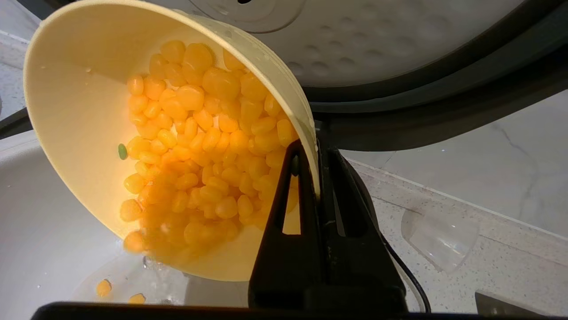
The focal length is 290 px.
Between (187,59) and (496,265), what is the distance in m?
0.499

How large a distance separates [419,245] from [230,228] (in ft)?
1.097

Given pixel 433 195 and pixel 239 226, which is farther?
pixel 433 195

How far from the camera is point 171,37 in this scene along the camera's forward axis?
0.443 ft

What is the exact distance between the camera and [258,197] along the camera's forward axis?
154 mm

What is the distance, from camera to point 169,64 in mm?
142

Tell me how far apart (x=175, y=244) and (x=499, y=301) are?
1.455ft

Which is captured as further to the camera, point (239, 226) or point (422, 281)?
point (422, 281)

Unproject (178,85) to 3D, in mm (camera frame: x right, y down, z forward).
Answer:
(-55, -38, 146)

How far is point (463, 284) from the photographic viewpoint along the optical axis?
39.0cm

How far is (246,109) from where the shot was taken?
0.141 m

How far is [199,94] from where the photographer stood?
0.468 feet

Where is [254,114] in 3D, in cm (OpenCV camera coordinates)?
(-1.6, -2.3, 14.0)

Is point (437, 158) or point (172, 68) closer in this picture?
point (172, 68)

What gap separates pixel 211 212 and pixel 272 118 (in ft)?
0.207

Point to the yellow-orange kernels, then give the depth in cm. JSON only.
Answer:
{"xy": [199, 147], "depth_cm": 15.6}

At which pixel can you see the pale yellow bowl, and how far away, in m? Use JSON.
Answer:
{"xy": [75, 110], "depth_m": 0.147}

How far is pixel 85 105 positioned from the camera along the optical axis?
0.487 feet

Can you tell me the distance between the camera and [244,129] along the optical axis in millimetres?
146
